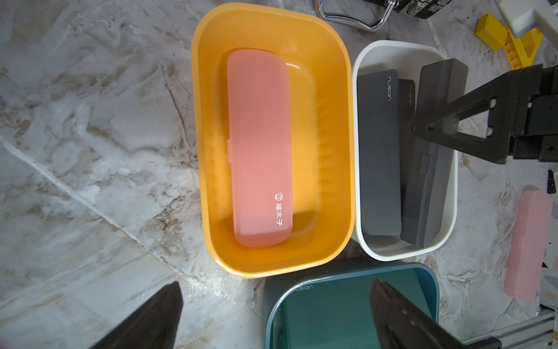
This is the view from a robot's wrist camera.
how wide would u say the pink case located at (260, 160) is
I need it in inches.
2.9 in
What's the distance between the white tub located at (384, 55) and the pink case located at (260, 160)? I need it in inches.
7.7 in
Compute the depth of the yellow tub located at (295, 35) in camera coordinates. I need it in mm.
215 mm
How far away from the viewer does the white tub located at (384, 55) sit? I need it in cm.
24.0 cm
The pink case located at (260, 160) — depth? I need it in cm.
23.1 cm
